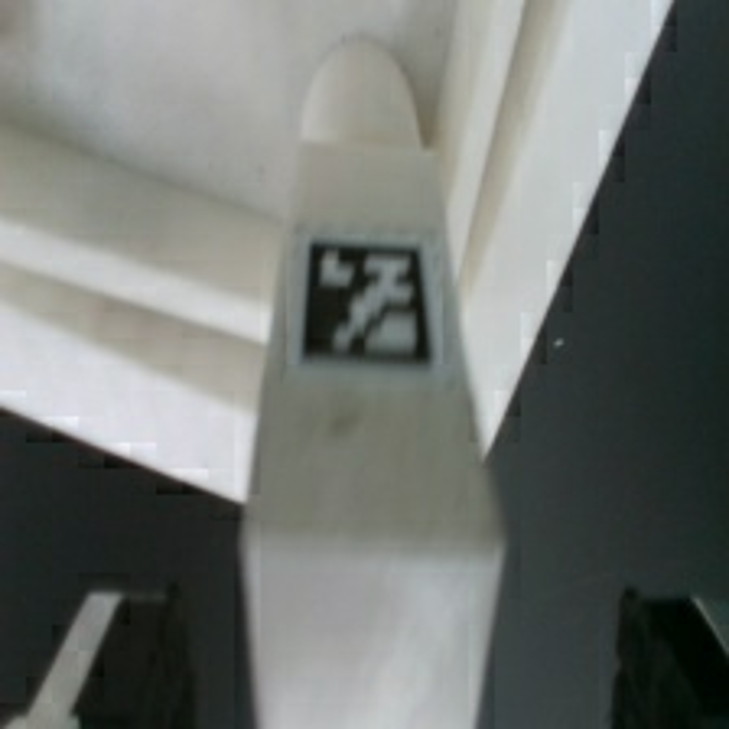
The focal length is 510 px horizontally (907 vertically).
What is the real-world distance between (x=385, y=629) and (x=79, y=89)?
0.400ft

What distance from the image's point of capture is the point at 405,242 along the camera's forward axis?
96mm

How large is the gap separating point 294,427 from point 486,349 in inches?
3.20

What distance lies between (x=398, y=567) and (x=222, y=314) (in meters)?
0.085

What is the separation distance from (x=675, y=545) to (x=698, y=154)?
10.4 cm

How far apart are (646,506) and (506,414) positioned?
69 millimetres

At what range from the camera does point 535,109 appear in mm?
117

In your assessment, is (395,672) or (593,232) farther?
(593,232)

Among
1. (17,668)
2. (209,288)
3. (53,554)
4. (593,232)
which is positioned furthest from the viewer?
(17,668)

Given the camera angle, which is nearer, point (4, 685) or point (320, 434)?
point (320, 434)

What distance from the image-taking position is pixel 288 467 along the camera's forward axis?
6.7cm

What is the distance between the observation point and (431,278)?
3.58 inches

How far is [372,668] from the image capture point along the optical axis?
69 millimetres

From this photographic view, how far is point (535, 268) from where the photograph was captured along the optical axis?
5.18 inches

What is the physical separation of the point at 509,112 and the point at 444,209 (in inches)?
1.08

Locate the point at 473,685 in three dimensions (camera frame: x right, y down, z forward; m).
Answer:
(0.014, 0.025, 0.071)

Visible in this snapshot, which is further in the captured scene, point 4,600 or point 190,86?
point 4,600

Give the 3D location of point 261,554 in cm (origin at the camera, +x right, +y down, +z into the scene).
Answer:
(-1.3, 1.3, 6.1)

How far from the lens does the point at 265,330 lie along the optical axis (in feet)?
0.443

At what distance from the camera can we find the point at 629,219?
163 mm

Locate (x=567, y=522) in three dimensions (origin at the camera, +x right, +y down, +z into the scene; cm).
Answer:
(8.0, 3.7, 20.8)

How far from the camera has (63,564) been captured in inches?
7.91

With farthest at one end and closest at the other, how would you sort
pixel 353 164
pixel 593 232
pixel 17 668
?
pixel 17 668
pixel 593 232
pixel 353 164
